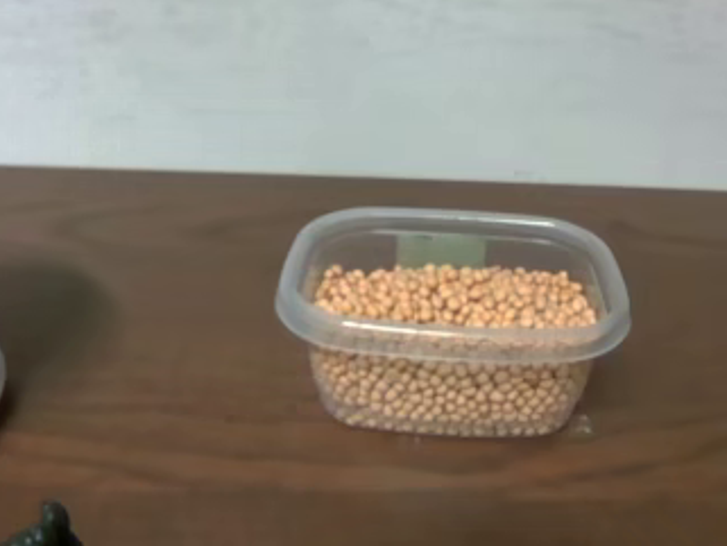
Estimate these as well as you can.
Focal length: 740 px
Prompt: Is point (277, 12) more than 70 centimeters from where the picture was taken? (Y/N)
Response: N

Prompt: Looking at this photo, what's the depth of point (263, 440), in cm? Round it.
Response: 35 centimeters

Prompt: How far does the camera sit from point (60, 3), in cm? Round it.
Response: 57 centimeters

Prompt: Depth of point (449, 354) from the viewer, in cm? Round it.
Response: 30 centimeters

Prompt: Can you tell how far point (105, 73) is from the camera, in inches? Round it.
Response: 23 inches

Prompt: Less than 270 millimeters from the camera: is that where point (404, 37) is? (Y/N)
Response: N

